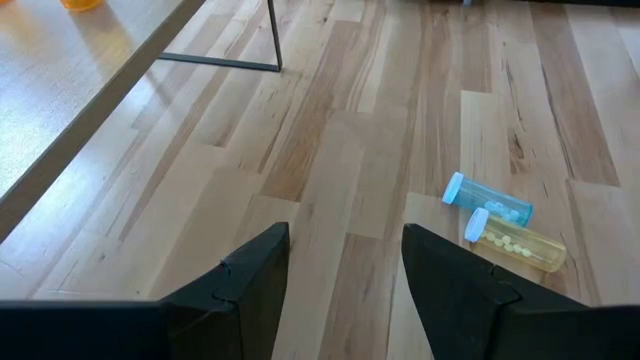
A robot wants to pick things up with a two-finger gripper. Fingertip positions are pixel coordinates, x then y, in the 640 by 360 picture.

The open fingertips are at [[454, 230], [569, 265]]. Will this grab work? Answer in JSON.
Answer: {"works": true}

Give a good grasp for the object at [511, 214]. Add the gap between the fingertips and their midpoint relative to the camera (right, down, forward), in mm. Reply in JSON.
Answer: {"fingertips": [[458, 220], [561, 238]], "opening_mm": 75, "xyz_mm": [144, 36, 248]}

